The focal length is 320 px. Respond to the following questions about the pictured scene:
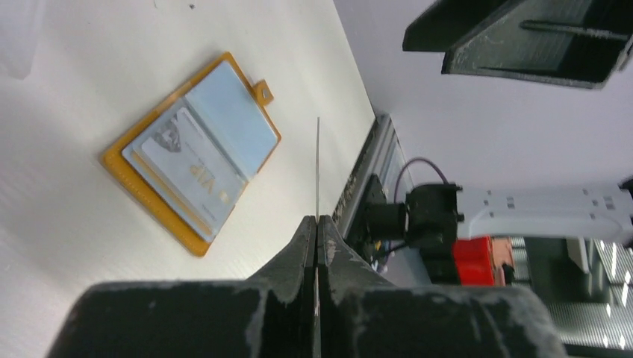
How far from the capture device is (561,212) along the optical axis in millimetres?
396

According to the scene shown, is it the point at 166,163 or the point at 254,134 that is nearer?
the point at 166,163

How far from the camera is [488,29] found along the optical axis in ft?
0.477

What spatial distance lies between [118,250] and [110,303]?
20.4 centimetres

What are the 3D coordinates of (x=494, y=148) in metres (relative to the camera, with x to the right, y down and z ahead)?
(0.384, -0.069, 0.712)

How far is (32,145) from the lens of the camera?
172 millimetres

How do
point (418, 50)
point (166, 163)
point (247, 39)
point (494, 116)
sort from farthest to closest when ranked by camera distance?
point (494, 116)
point (247, 39)
point (166, 163)
point (418, 50)

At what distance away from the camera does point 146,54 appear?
0.777 feet

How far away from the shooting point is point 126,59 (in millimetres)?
223

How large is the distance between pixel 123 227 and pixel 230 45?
0.200 meters

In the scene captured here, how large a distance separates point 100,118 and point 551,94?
0.708 meters

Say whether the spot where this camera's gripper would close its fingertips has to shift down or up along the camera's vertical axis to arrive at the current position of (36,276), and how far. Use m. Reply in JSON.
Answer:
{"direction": "down", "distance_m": 0.032}

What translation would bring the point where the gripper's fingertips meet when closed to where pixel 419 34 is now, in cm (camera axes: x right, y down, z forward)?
(5.6, -9.9, 2.8)

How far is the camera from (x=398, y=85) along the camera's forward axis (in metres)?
0.690

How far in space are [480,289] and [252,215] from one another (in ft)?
0.964

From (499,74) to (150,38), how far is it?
23.9cm

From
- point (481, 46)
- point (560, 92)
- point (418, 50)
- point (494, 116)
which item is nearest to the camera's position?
point (481, 46)

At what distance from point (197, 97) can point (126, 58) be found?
5.7 centimetres

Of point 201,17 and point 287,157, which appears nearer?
point 201,17

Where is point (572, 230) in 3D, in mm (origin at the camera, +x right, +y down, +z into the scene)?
(316, 64, 402)

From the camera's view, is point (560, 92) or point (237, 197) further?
point (560, 92)

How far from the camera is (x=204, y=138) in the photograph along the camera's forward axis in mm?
265

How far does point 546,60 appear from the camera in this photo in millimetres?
162

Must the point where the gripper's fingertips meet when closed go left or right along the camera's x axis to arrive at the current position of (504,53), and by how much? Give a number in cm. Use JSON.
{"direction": "right", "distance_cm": 9.0}

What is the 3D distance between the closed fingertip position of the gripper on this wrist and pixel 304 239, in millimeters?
41

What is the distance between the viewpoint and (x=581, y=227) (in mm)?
393

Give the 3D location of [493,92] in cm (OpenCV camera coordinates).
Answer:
(34.1, -17.3, 63.4)
